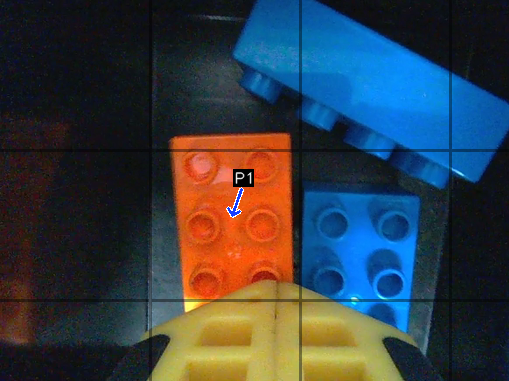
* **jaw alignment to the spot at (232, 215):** 1.2 centimeters to the left; 2.2 centimeters up
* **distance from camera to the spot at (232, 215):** 9.2 centimeters
